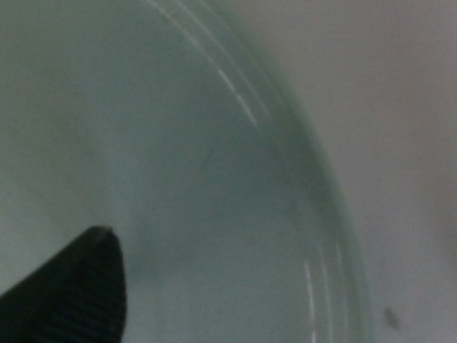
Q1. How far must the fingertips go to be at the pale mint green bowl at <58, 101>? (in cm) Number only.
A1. 5.7

